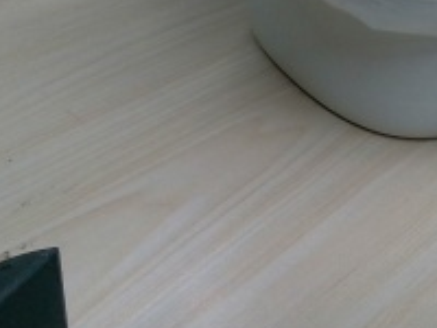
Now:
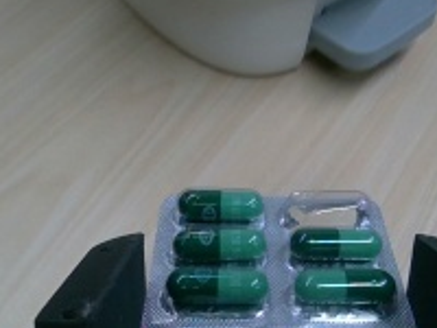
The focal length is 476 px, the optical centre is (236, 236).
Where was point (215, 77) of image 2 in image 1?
[351, 130]
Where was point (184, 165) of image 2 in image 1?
[307, 209]
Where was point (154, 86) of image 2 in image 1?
[284, 129]
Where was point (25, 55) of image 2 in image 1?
[159, 87]
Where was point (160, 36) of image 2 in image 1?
[297, 86]
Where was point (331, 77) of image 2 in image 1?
out of view
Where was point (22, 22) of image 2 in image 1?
[164, 61]
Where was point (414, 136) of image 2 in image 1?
out of view
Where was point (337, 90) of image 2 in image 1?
out of view
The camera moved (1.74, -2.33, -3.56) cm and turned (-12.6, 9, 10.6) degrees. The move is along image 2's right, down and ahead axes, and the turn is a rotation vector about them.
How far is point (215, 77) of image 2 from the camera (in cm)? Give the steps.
Same point in image 1: (351, 130)
Lens distortion: small
Corrected for the turn = (351, 130) rotated by (12.6, -9, -10.6) degrees = (248, 3)
Parallax in y = 3 - 77 = -74 px
Pixels from centre = 3 - 236 = -233 px
Depth = (focal length * move down - pixels from centre * move ahead) / parallax = (476 * (-2.33) - (-233) * (-3.56)) / (-74) = (-1109.08 - 829.48) / (-74) = -1938.56 / (-74) = 26.2 cm
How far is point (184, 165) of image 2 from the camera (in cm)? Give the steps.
Same point in image 1: (307, 209)
Lens distortion: small
Corrected for the turn = (307, 209) rotated by (12.6, -9, -10.6) degrees = (217, 96)
Parallax in y = 96 - 165 = -69 px
Pixels from centre = 96 - 236 = -140 px
Depth = (focal length * move down - pixels from centre * move ahead) / parallax = (476 * (-2.33) - (-140) * (-3.56)) / (-69) = (-1109.08 - 498.4) / (-69) = -1607.48 / (-69) = 23.3 cm
